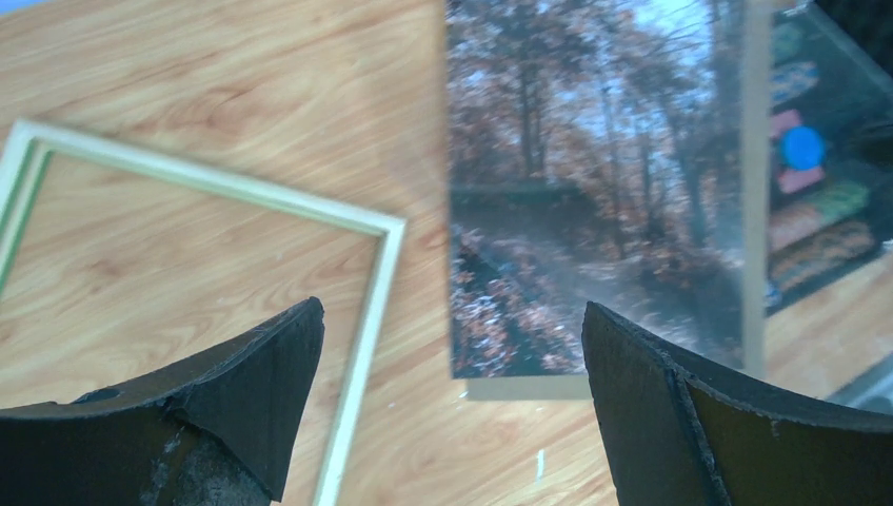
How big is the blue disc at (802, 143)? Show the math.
Physical span ≈ 4.9 cm
Opposite edges: (802, 127), (802, 170)
Apparent span = 170 - 127 = 43 px
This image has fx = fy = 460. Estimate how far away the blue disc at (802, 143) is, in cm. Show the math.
Distance from the camera = focal length · physical span / apparent span = 460 · 4.9 / 43 = 52.4 cm
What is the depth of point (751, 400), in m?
0.075
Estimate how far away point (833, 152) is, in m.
0.508
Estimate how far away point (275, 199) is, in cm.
40.8
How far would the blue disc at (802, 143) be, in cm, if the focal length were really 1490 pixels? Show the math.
Distance from the camera = focal length · physical span / apparent span = 1490 · 4.9 / 43 = 169.8 cm
